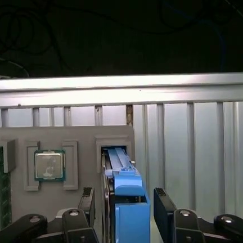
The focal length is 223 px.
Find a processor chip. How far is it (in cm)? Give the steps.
Position in the image: (49, 166)
Opposite edges: (34, 165), (64, 165)
Apparent span = 64 - 34 = 30 px
True span ≈ 3.5 cm
Depth = focal length · true span / apparent span = 223 · 3.5 / 30 = 26.0 cm
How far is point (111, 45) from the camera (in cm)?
108.7
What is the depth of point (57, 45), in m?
1.08
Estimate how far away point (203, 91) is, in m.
0.29
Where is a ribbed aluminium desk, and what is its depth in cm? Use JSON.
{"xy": [212, 153], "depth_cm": 28.8}
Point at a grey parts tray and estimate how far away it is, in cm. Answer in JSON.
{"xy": [72, 135], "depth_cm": 27.3}
